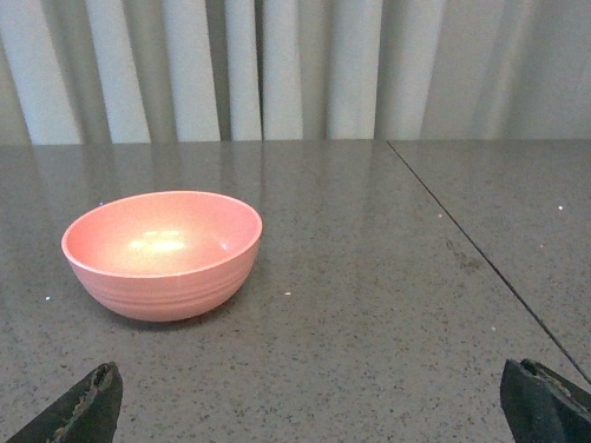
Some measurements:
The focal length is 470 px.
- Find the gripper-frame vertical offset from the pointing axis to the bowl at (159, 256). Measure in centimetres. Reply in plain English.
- The gripper's vertical error to the bowl at (159, 256), expressed in its own frame, is 11.6 cm down.
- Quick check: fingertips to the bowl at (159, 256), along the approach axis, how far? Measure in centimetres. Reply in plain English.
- Along the gripper's pointing direction, the bowl lies ahead of the fingertips by 26.4 cm.
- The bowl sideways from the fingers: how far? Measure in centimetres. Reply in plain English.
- The arm's lateral step to align the jaws with the bowl is 9.1 cm to the left.
